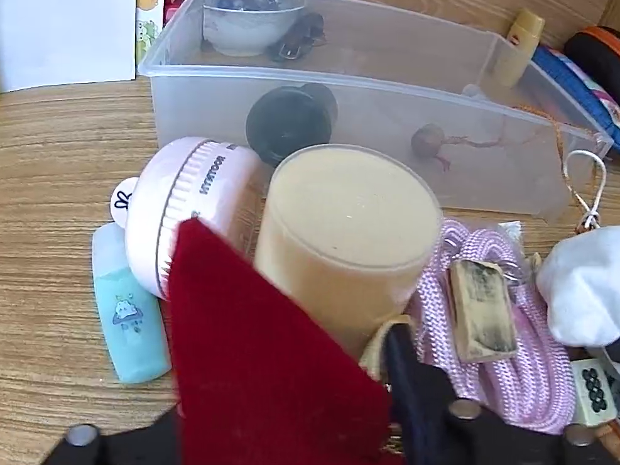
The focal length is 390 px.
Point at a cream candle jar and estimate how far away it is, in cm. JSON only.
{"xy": [351, 235], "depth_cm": 10.4}
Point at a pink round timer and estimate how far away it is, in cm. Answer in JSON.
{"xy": [188, 203], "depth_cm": 10.9}
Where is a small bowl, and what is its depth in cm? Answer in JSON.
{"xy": [247, 24], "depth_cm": 26.6}
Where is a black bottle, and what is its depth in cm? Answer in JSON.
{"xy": [291, 122], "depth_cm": 16.3}
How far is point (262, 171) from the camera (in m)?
0.13
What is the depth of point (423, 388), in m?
0.09
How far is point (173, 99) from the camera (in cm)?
14.2
